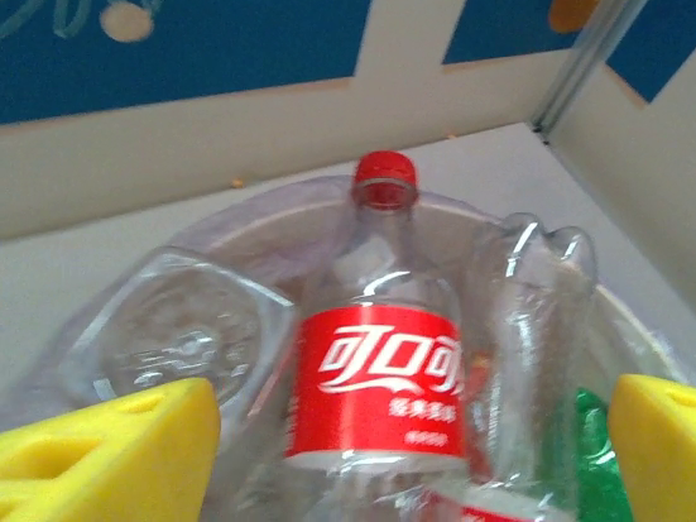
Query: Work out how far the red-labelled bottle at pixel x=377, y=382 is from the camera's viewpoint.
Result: 15.6 centimeters
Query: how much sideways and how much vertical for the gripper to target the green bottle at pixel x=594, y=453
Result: 7.9 centimeters right; 11.1 centimeters down
